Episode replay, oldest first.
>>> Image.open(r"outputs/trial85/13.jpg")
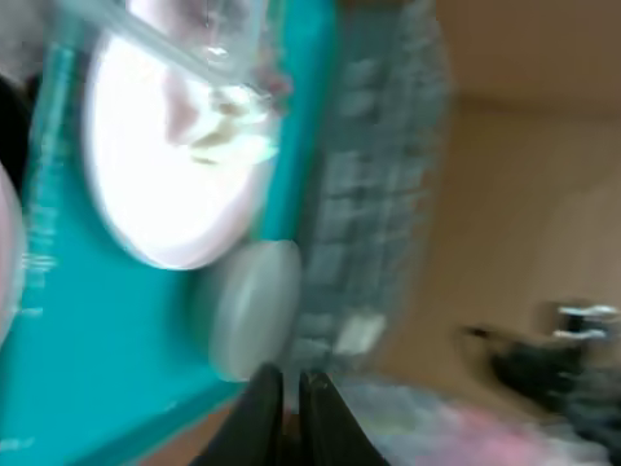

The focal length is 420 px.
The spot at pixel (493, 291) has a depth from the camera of 104.6 cm.
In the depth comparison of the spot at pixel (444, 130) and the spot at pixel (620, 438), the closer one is the spot at pixel (620, 438).
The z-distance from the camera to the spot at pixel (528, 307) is 101.9 cm.
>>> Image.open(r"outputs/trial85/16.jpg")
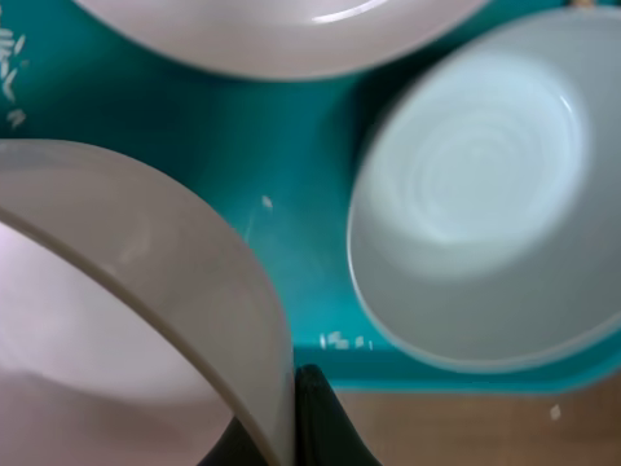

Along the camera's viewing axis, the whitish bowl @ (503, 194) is 17.8 cm out.
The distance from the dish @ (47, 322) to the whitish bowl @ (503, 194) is 17.3 cm.
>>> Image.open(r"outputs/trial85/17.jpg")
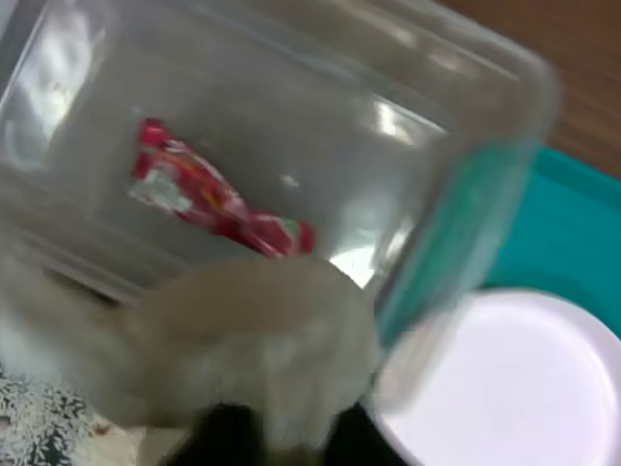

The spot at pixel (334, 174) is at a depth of 30.1 cm.
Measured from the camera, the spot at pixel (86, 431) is 29.3 cm away.
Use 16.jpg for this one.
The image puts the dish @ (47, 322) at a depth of 11.6 cm.
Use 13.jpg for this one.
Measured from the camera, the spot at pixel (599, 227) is 97.3 cm away.
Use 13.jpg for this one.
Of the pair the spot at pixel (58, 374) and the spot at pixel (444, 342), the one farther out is the spot at pixel (444, 342).
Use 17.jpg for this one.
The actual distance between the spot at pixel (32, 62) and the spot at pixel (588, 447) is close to 47.8 cm.
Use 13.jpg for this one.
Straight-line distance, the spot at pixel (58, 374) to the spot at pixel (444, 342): 100.1 cm.
